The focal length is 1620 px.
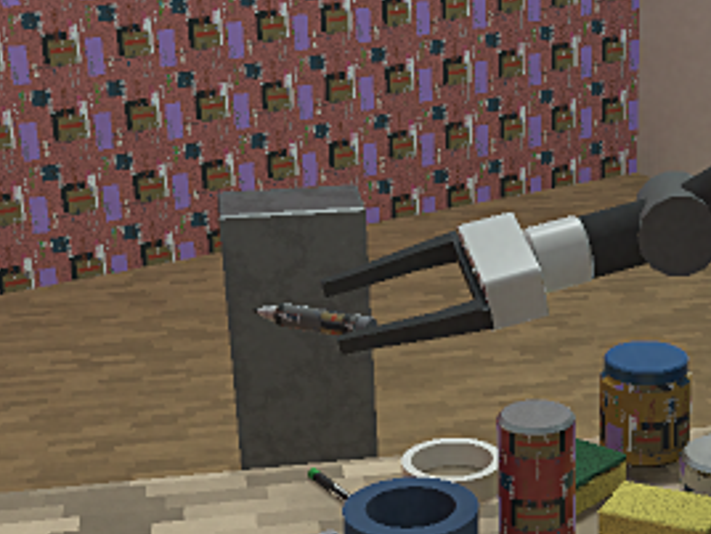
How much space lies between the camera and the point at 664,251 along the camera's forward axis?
1.145 m

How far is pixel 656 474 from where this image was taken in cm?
149.1

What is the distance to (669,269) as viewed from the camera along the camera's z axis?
3.770 ft

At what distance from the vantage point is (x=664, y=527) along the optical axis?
133.6 centimetres

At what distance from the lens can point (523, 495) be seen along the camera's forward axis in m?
1.332
